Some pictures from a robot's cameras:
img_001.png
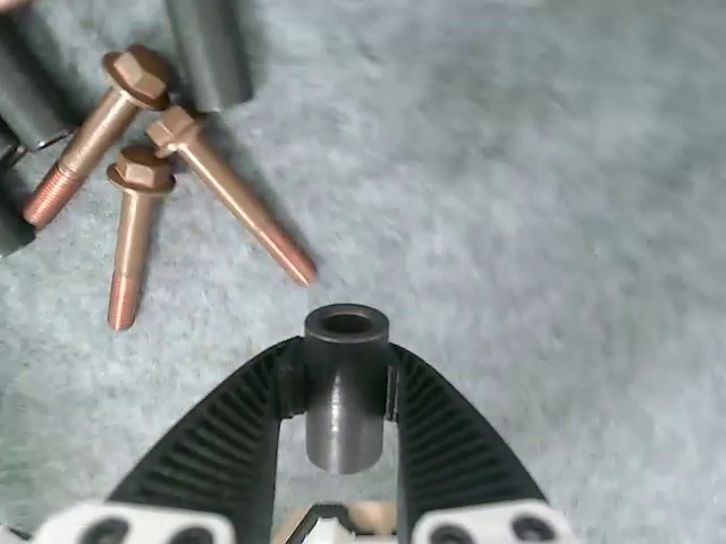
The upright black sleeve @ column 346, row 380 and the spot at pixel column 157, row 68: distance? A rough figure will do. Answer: approximately 11 cm
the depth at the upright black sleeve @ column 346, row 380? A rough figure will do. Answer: approximately 12 cm
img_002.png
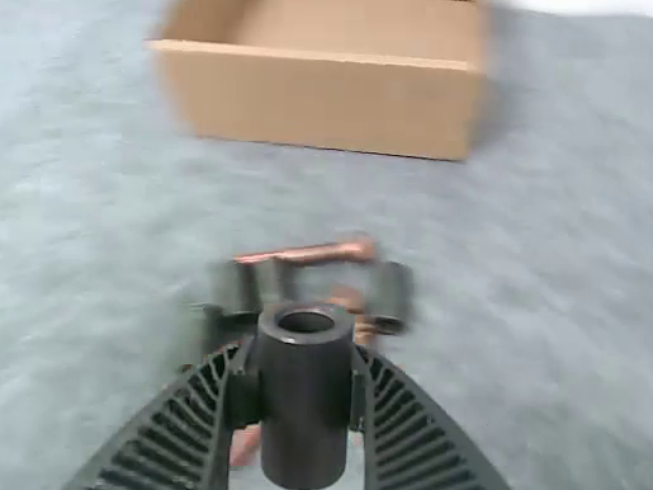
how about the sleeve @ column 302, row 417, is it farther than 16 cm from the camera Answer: no
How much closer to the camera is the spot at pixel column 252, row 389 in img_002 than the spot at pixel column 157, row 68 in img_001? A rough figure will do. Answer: 3 cm
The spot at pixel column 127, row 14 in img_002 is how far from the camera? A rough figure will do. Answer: approximately 49 cm
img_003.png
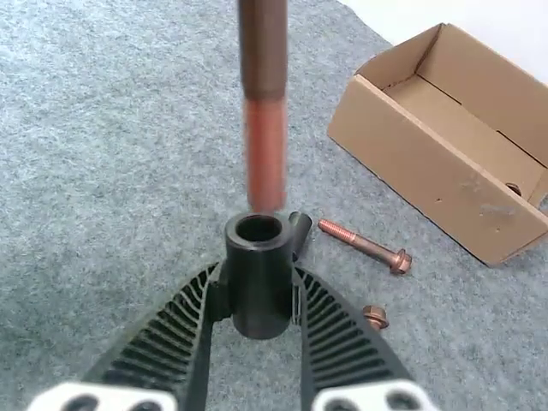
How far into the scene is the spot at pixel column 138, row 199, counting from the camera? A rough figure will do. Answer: approximately 28 cm
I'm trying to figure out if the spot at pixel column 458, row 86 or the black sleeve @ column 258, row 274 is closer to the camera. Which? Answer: the black sleeve @ column 258, row 274
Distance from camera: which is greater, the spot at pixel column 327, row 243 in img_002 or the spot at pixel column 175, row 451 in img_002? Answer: the spot at pixel column 327, row 243 in img_002
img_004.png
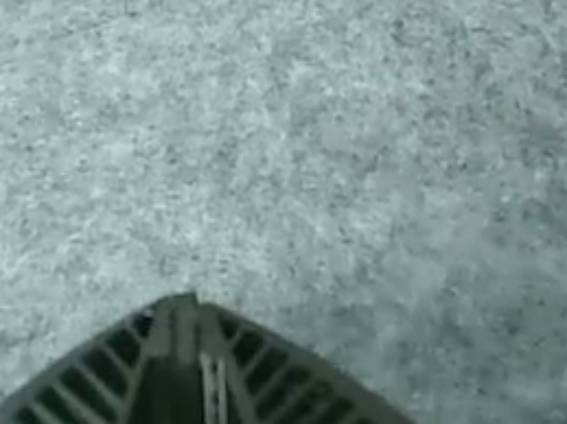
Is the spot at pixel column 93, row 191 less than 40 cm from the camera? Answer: yes
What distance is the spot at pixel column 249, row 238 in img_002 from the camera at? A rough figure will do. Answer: approximately 33 cm
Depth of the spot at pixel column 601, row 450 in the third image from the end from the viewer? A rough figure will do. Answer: approximately 25 cm
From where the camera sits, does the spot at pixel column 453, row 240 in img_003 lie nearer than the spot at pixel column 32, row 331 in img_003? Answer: no
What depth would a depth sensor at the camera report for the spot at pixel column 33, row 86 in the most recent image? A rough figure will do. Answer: approximately 20 cm
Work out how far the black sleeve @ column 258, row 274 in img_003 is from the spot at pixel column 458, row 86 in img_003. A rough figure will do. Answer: approximately 42 cm
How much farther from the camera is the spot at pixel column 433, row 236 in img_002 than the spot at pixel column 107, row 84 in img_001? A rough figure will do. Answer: 16 cm
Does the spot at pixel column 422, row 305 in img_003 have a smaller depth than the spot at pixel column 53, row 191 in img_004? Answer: no
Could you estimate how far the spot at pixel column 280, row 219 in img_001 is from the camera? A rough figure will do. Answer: approximately 18 cm
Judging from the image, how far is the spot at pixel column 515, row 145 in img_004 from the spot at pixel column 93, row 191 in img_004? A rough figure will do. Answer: approximately 8 cm
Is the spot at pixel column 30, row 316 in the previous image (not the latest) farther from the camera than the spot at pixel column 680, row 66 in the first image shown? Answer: yes
